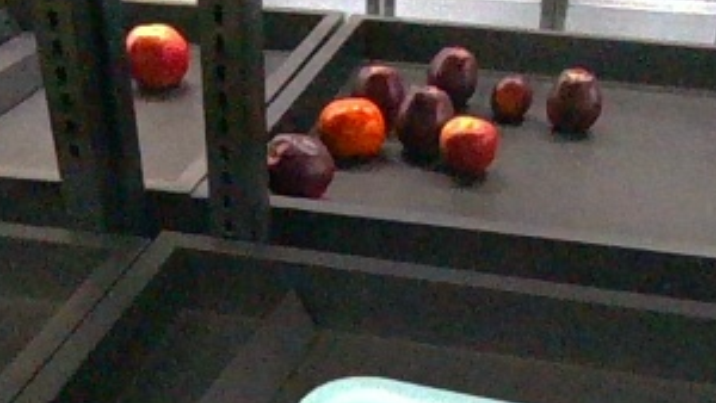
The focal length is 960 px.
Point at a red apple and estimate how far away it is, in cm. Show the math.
Pixel: (471, 139)
Opposite edges: (468, 118), (468, 177)
Size in the image = 177 − 118 = 59 px
True size ≈ 7.5 cm
Depth = focal length × true size / size in the image = 960 × 7.5 / 59 = 122.0 cm
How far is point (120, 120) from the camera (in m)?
0.905
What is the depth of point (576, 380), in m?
0.833
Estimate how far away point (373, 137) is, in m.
1.222
